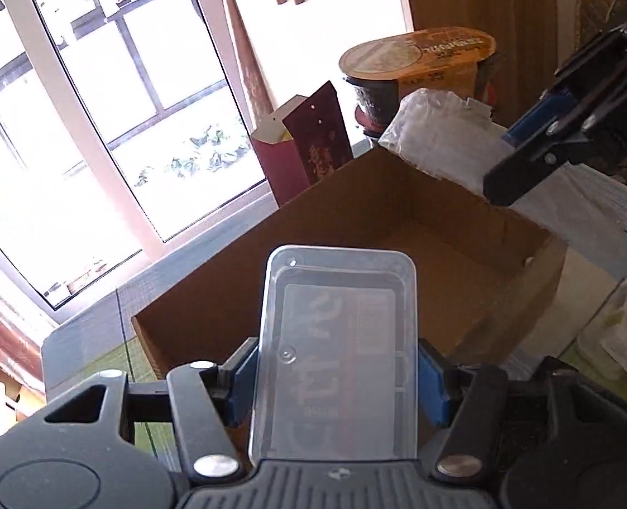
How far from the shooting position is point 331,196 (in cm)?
41.4

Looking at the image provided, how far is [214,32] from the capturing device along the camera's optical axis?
1371 millimetres

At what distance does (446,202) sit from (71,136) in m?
1.404

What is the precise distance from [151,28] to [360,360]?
2.588 metres

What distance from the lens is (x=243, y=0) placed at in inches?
41.93

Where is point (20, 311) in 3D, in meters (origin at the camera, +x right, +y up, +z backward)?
(-1.121, -0.221, -1.296)

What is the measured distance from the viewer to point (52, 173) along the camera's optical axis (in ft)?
5.100

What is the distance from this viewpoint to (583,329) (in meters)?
0.345

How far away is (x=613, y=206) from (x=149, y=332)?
0.554 meters

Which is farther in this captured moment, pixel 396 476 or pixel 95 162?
pixel 95 162

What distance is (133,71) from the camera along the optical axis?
2196 millimetres

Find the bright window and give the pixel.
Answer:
(68, 114)

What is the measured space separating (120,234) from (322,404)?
1917mm

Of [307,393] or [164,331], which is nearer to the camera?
[307,393]

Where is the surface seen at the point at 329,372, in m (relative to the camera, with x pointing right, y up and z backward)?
(0.005, -0.036, -0.125)

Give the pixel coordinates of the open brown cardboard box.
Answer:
(392, 241)

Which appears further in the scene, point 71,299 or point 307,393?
point 71,299

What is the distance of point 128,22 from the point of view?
1990 millimetres

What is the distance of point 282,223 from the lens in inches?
15.52
